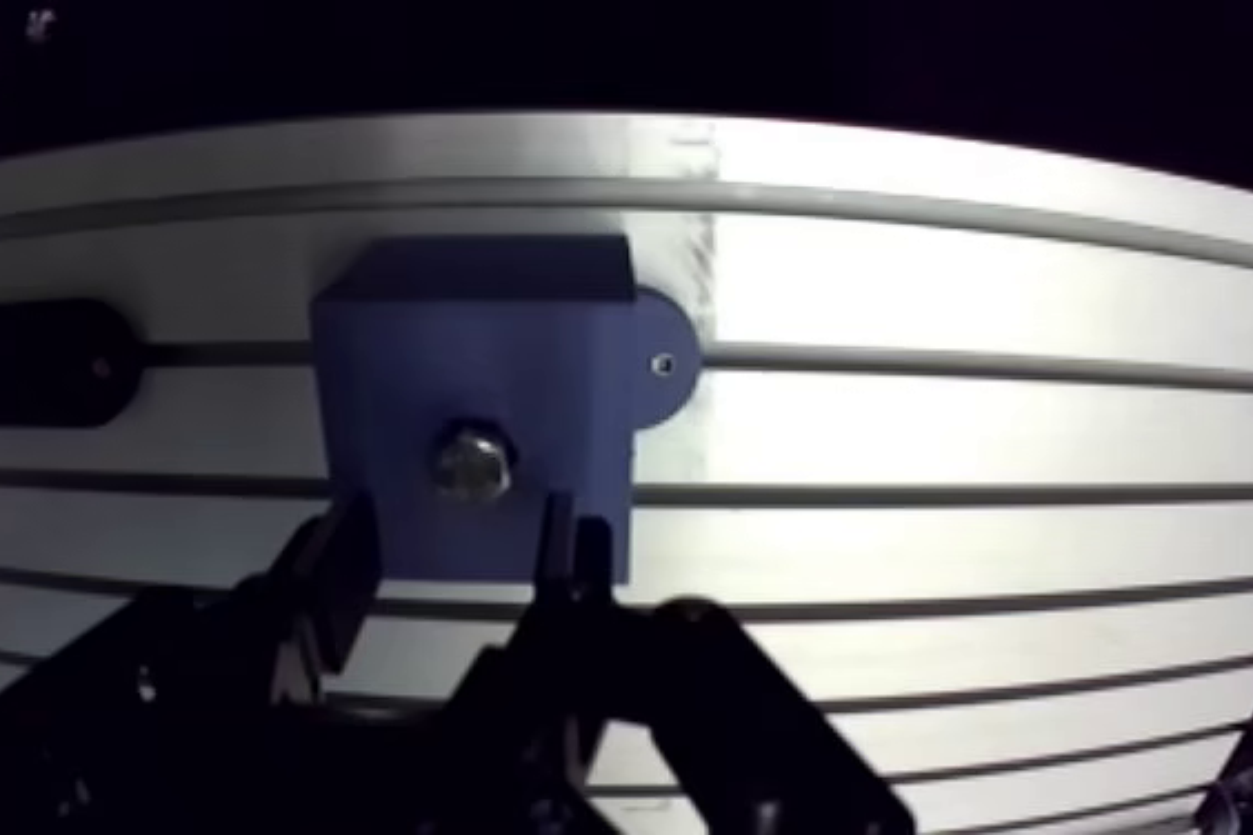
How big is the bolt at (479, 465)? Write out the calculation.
Actual span ≈ 1.8 cm
Edge pixels: (434, 465), (512, 465)
Span in pixels = 512 - 434 = 78 px
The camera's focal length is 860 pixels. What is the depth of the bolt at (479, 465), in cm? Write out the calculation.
Distance from the camera = focal length * actual span / span in pixels = 860 * 1.8 / 78 = 19.8 cm
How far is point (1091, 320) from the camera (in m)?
0.256
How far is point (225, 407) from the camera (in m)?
0.269
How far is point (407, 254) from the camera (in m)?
0.224
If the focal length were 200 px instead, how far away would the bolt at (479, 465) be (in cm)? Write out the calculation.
Distance from the camera = focal length * actual span / span in pixels = 200 * 1.8 / 78 = 4.6 cm
